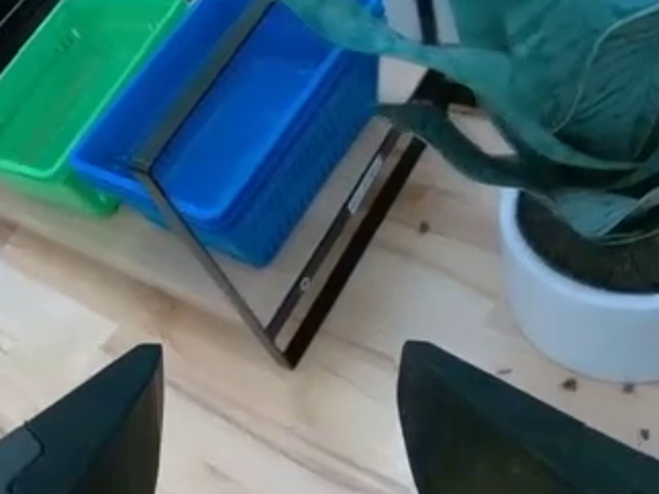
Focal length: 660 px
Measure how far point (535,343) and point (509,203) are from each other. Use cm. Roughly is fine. 8 centimeters
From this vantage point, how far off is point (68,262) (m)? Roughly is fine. 0.47 meters
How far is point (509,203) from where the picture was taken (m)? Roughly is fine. 0.31 meters
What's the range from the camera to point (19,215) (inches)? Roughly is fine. 18 inches
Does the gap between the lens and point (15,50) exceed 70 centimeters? no
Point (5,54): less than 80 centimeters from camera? yes
